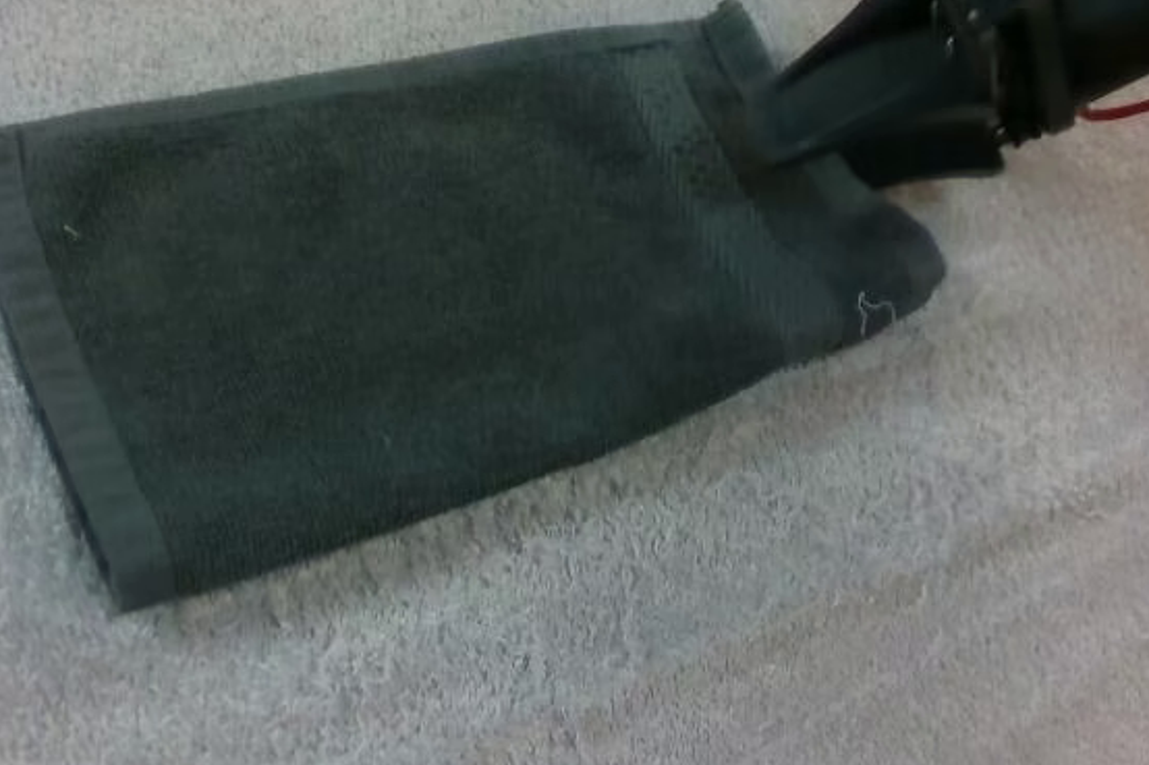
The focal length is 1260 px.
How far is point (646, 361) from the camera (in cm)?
40.0
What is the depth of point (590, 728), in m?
0.37
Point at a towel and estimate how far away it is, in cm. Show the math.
Position in the image: (438, 285)
Endpoints: (396, 63), (535, 478)
Size in the image = sqrt((535 - 396)**2 + (478 - 63)**2) = 438 px
Real size ~ 14.4 cm
Distance = focal length * real size / size in the image = 1260 * 14.4 / 438 = 41.4 cm
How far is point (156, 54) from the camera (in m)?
0.40
